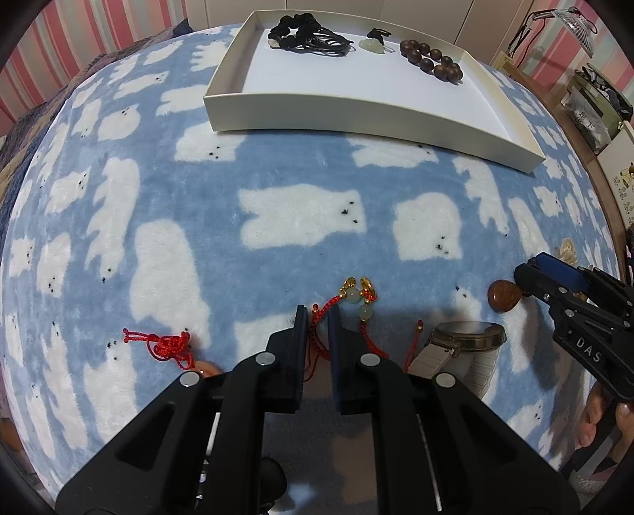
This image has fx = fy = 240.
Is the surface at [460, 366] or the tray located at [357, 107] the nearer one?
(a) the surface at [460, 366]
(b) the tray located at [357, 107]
(a) the surface at [460, 366]
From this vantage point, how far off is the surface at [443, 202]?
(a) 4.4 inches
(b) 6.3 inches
(b) 6.3 inches
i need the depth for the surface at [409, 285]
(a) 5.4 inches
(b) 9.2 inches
(a) 5.4 inches
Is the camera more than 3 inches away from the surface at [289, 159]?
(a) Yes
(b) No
(a) Yes
